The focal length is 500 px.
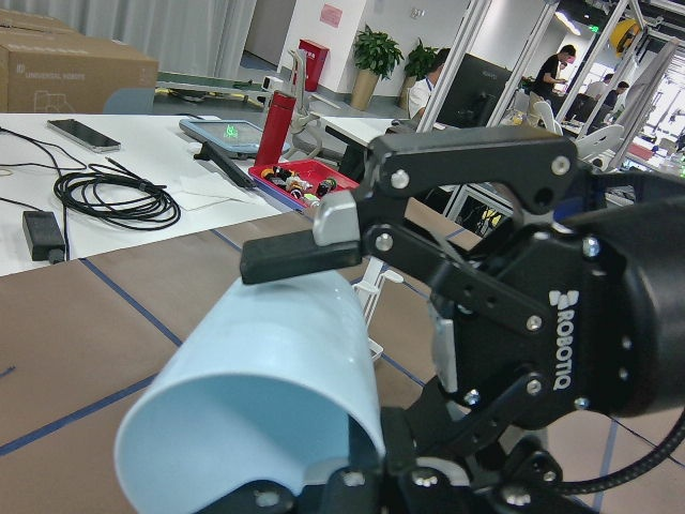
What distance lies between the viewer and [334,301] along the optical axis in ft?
0.605

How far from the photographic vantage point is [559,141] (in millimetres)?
152

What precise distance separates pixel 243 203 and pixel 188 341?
1066mm

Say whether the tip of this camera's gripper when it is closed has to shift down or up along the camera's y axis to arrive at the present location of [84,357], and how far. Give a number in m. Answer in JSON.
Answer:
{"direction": "down", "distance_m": 0.053}

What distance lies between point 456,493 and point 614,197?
166mm

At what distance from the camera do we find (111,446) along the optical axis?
471 millimetres

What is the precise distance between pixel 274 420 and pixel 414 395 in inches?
20.81

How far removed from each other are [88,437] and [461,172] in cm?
46.9

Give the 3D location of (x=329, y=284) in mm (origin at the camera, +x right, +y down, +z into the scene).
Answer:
(-7, 11, 196)

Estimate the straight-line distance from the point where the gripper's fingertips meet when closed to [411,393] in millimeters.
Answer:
551

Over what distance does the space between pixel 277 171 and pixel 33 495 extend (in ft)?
3.368

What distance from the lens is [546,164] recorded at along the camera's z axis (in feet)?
0.505

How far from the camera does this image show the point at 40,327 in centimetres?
56.1

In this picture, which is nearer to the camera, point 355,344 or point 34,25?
point 355,344

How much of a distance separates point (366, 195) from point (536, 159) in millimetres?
54

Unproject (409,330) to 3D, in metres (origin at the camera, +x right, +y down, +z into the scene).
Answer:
(0.104, 0.123, 0.825)

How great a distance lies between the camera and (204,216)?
3.510ft

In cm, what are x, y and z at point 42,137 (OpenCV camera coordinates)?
(-68.7, -26.8, 111.1)

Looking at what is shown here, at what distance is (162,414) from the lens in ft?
0.534

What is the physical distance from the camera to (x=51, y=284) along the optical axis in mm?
627

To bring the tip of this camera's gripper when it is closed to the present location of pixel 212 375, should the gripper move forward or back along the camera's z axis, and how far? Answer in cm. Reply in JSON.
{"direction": "back", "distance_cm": 3.2}

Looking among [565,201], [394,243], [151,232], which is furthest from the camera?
[151,232]

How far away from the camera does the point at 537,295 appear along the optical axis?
17.0 centimetres

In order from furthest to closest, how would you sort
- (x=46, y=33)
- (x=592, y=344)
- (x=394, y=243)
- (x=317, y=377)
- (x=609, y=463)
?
(x=46, y=33) > (x=609, y=463) > (x=592, y=344) > (x=394, y=243) > (x=317, y=377)

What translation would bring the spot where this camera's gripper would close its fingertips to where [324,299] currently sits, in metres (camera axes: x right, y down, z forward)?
(-0.020, -0.043, 0.021)

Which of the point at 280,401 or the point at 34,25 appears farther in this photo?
the point at 34,25

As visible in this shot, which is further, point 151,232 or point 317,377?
point 151,232
